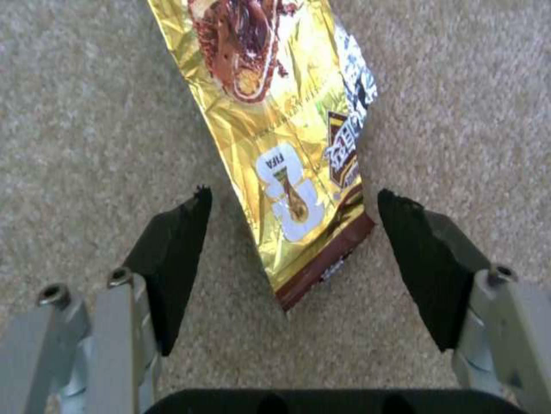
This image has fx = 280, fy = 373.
| range to point (53, 168) | 12 cm |
| the crinkled gold foil bar wrapper at (282, 144) camera depth | 12 cm |
| point (495, 157) camera distance | 14 cm |
| sensor-to-point (326, 297) distance | 13 cm |
| depth margin point (496, 188) over point (262, 155) | 3 cm |
| point (105, 166) z distance from camera | 13 cm |
| measured distance point (262, 155) to the crinkled gold foil bar wrapper at (282, 144) | 1 cm |
| point (140, 165) z distance from camera | 13 cm |
